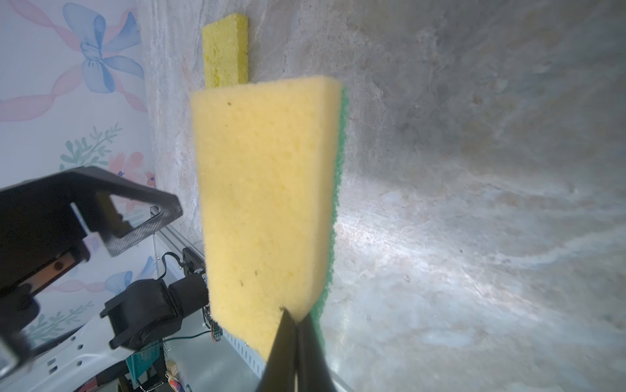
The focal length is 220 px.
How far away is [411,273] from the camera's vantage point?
0.596 ft

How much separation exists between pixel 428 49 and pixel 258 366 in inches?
17.65

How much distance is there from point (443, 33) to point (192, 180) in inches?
15.78

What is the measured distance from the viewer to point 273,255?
3.51 inches

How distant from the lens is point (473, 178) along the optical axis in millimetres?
145

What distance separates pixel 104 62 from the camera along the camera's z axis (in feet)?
1.513

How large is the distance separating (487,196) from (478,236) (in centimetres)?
2.6

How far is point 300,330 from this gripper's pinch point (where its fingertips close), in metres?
0.018

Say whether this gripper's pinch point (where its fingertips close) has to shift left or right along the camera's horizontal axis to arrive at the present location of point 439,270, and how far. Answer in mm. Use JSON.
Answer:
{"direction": "right", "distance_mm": 111}

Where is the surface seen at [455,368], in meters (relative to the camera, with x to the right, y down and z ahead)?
(0.126, 0.127, 0.172)

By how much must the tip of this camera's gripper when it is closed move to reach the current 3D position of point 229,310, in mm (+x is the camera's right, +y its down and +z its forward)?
(-34, 6, 21)

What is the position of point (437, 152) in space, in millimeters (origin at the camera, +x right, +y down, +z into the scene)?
(100, -29, 155)

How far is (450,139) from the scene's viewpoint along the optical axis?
0.488 feet

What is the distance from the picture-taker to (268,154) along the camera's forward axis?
81 mm

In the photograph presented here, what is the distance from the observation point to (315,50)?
0.662 ft

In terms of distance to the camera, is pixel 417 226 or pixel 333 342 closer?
pixel 417 226

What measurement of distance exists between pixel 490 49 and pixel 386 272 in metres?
0.162

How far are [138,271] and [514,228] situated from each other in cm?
79.9

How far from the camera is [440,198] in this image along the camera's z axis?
0.520 feet

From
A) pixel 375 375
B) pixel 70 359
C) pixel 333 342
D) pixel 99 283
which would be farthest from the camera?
pixel 99 283

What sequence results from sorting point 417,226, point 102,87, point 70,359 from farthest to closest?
point 102,87 > point 70,359 > point 417,226

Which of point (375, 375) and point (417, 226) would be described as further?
point (375, 375)

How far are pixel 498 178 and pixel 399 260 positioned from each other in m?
0.088

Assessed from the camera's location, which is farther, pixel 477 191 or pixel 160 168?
pixel 160 168

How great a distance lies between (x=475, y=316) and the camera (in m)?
0.157

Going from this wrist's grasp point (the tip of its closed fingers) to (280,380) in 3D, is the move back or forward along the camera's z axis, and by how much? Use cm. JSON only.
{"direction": "back", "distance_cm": 3.5}

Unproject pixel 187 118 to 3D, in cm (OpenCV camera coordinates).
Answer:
(-18.9, -12.7, 38.2)
